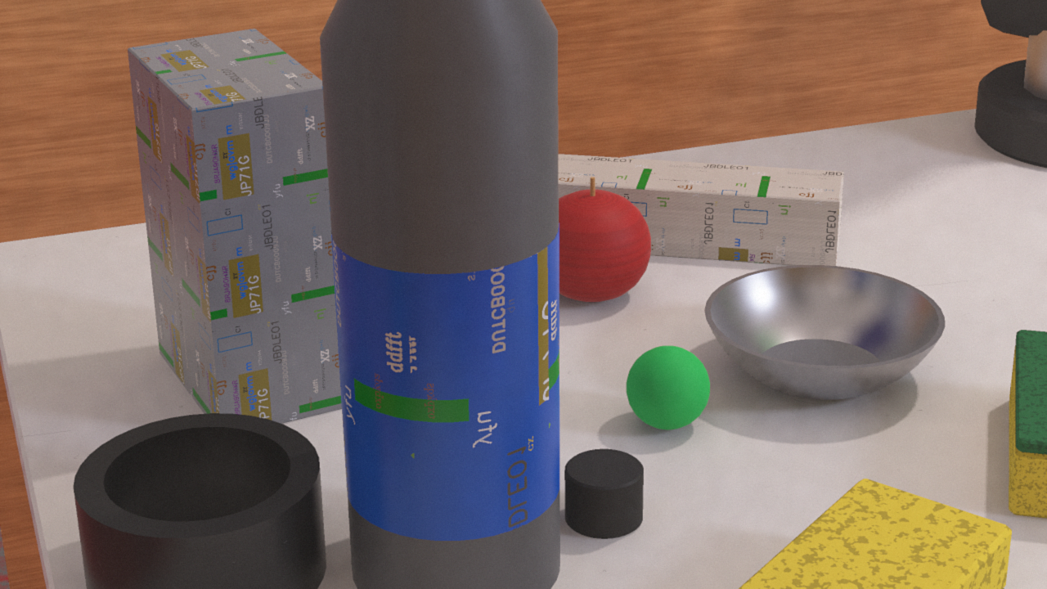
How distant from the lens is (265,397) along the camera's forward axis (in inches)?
35.44

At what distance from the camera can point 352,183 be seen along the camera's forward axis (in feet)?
2.269

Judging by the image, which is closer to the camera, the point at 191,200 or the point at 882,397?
the point at 191,200

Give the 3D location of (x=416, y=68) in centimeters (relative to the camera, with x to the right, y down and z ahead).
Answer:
(-3.7, -7.9, 66.0)

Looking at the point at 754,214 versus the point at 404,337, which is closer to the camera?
the point at 404,337

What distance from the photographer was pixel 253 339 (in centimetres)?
88.5

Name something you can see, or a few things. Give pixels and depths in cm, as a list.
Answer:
- box (239, 223): 85.9 cm
- bowl (824, 329): 97.9 cm

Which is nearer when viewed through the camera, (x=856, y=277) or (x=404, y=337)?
(x=404, y=337)

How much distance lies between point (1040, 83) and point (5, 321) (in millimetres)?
658

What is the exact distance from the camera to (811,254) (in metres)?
1.063

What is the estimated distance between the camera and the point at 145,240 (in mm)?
1114

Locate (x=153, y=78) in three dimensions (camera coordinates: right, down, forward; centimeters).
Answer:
(-17.1, -10.0, 87.6)

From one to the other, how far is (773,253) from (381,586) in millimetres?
390

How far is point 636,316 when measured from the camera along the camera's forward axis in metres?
1.012

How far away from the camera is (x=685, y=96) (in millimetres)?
1473

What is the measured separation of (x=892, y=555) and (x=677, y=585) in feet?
0.308

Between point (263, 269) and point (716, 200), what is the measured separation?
11.76 inches

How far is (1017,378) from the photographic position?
2.833 feet
